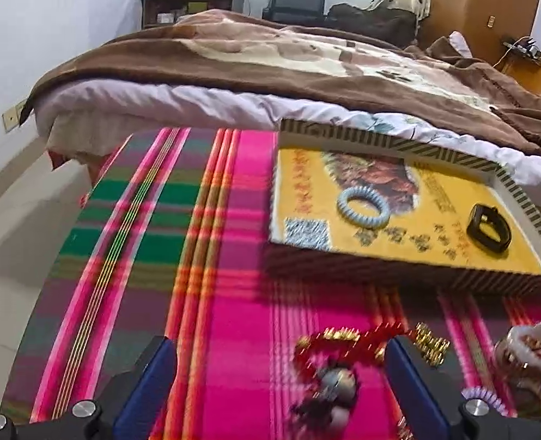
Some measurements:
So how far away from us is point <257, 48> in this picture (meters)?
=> Depth: 0.964 m.
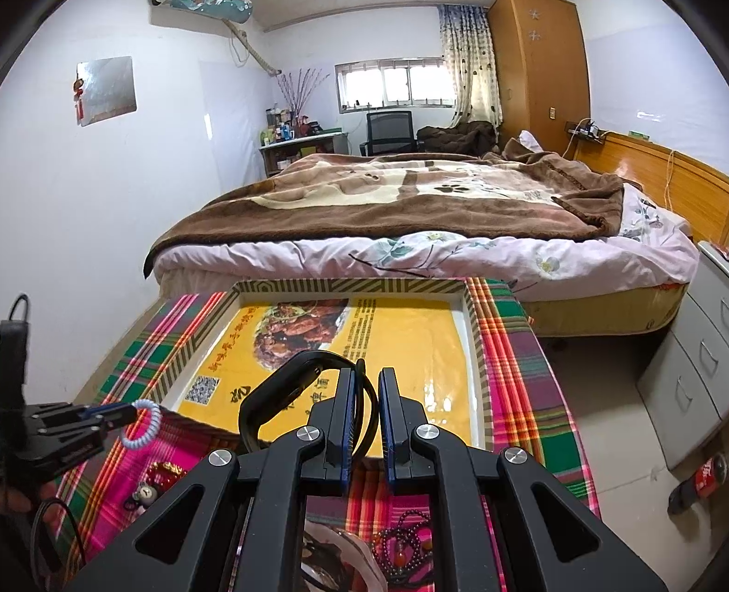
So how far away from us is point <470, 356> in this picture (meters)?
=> Depth: 0.277 m.
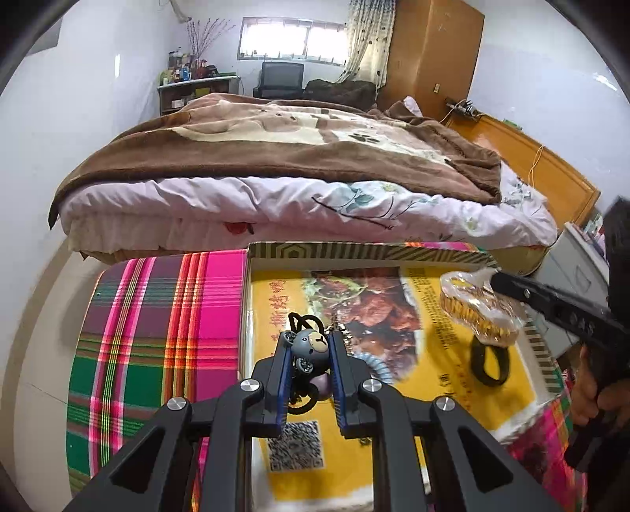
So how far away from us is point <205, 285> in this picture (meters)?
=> Depth: 0.228 m.
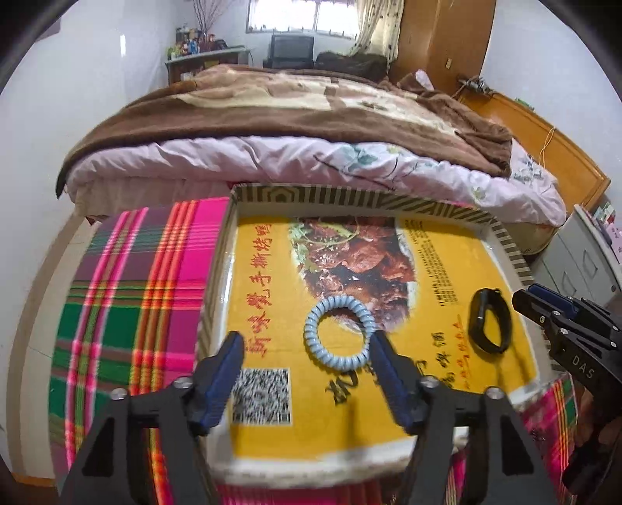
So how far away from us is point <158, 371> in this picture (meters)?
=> Depth: 0.136 m.
